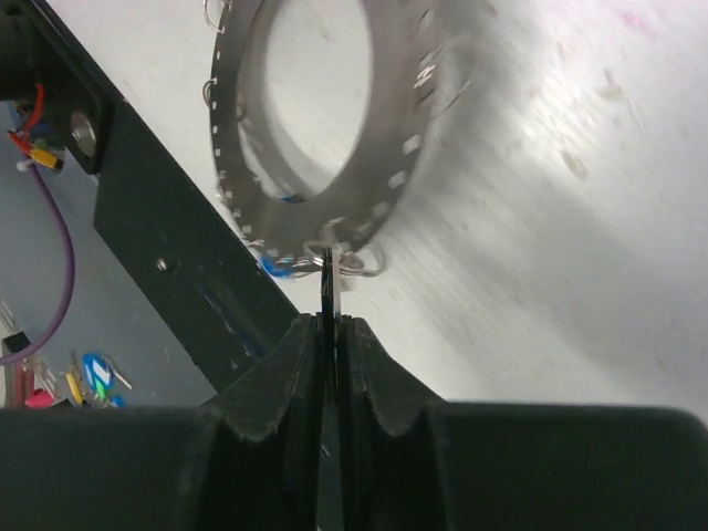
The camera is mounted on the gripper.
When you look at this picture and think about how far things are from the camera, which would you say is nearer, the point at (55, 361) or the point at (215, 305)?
the point at (215, 305)
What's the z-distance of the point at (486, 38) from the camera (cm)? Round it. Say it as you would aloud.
sixteen centimetres
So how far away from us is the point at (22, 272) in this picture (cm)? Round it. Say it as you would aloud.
fifty-six centimetres
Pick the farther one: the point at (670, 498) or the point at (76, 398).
the point at (76, 398)
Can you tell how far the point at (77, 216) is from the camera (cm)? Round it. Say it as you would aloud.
forty centimetres
